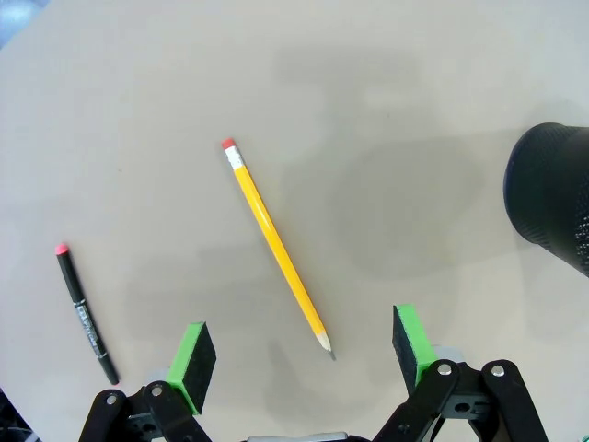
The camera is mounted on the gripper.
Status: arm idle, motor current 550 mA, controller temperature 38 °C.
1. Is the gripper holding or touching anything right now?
No, nothing.
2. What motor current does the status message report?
The motor current is reported as 550 mA.
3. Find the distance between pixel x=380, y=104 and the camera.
The depth is 172 mm.
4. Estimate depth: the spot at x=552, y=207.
I'd say 130 mm.
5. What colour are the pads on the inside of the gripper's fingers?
Green and black.
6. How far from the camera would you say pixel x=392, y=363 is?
About 220 mm from the camera.
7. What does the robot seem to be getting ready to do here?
It seems to be getting ready to pick up something from the table.
